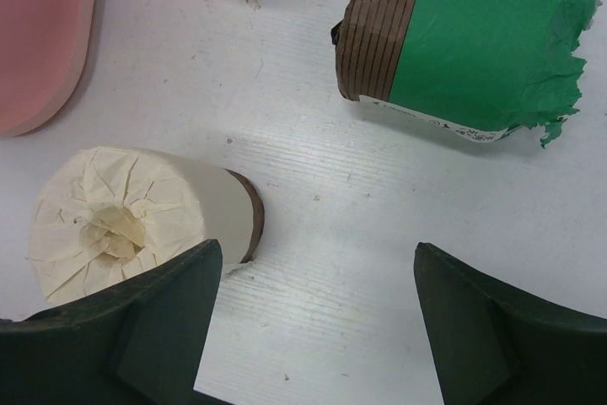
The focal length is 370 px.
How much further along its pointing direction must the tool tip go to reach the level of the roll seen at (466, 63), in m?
0.113 metres

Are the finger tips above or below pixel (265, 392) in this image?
above

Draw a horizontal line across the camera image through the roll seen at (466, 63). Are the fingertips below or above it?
below

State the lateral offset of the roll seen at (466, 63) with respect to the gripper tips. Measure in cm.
8.6 centimetres to the right

